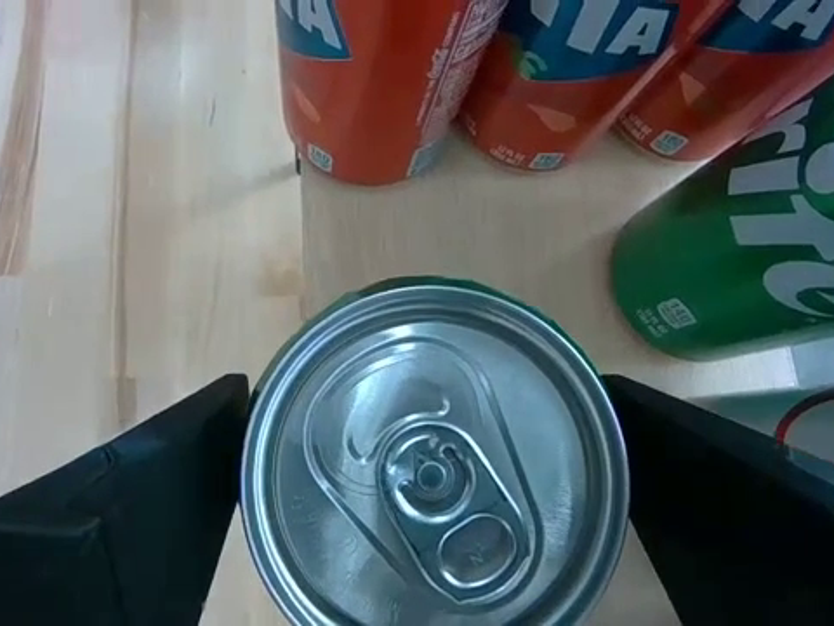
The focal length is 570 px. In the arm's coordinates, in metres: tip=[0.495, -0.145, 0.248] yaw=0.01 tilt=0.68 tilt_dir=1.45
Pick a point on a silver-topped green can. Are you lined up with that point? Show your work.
Silver-topped green can: pixel (430, 461)
Where the gripper would land if it went straight down: (438, 404)
Gap right in the image: about -0.006 m
Gap up in the image: about -0.012 m
Image right, in the arm's axes = (cos(yaw), sin(yaw)) = (cos(0.01), sin(0.01)) = (1.000, 0.010)
Image up, in the arm's axes = (-sin(yaw), cos(yaw)) = (-0.010, 1.000)
Move = gap right * image right + gap up * image up = -0.006 * (1.000, 0.010) + (-0.012) * (-0.010, 1.000) = (-0.006, -0.012) m
Goal = tip + move = (0.495, -0.145) + (-0.006, -0.012) = (0.489, -0.157) m
Distance to move = sqrt((-0.006)^2 + (-0.012)^2) = 0.013 m
Lined up (within 0.02 m)? 0.013 < 0.02, so yes
